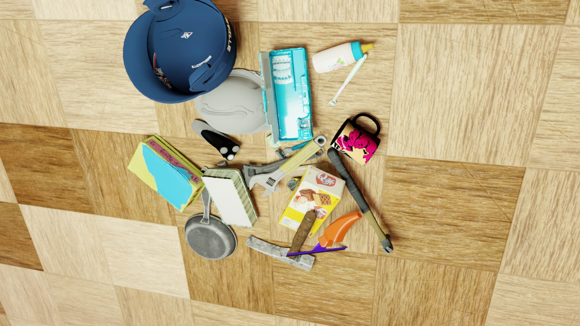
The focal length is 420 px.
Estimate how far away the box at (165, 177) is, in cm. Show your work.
Opposite edges: (137, 146), (197, 196)
True span: about 23.6 cm
Apparent span = sqrt((197 - 137)^2 + (196 - 146)^2) = 78 px
Distance = focal length * true span / apparent span = 420 * 23.6 / 78 = 127.1 cm
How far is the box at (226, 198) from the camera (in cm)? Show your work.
Opposite edges: (217, 168), (244, 227)
True span: about 19.2 cm
Apparent span = sqrt((244 - 217)^2 + (227 - 168)^2) = 65 px
Distance = focal length * true span / apparent span = 420 * 19.2 / 65 = 124.1 cm
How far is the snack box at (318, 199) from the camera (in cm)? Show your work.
Opposite edges: (325, 172), (295, 231)
True span: about 18.2 cm
Apparent span = sqrt((325 - 295)^2 + (231 - 172)^2) = 66 px
Distance = focal length * true span / apparent span = 420 * 18.2 / 66 = 115.8 cm
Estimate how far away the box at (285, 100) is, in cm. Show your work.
Opposite edges: (283, 49), (293, 141)
True span: about 22.4 cm
Apparent span = sqrt((293 - 283)^2 + (141 - 49)^2) = 93 px
Distance = focal length * true span / apparent span = 420 * 22.4 / 93 = 101.2 cm
